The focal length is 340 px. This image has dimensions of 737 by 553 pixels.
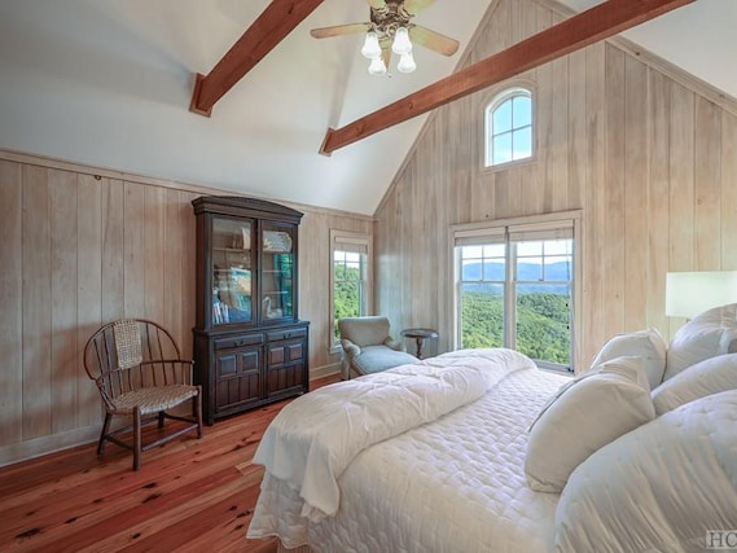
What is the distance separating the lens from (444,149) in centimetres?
426

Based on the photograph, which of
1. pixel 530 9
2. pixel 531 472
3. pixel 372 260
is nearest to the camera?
pixel 531 472

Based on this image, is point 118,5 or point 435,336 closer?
point 118,5

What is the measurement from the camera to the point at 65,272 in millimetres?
2833

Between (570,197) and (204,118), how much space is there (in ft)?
11.3

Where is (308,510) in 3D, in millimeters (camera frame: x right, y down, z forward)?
(-229, 907, 1334)

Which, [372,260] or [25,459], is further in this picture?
[372,260]

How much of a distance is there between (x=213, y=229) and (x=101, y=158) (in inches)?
39.4

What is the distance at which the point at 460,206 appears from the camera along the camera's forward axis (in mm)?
4087

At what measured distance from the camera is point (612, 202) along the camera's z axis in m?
3.03

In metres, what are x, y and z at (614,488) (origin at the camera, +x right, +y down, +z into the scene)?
(0.60, 0.51, 0.81)

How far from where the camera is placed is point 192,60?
2.70 meters

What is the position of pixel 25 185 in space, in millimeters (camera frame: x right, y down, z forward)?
(-2594, -685, 2667)

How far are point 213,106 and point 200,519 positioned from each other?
10.1 feet

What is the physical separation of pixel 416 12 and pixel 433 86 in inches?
38.3

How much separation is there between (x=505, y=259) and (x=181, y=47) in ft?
11.4

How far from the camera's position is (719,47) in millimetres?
2141

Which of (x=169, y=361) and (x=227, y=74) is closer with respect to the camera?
(x=227, y=74)

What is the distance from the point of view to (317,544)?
1.44 m

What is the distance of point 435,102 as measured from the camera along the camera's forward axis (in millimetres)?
2926

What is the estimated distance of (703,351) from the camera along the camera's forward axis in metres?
1.43

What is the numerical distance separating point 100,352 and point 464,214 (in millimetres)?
3833

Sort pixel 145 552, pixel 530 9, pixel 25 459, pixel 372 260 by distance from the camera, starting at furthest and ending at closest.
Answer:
pixel 372 260 → pixel 530 9 → pixel 25 459 → pixel 145 552
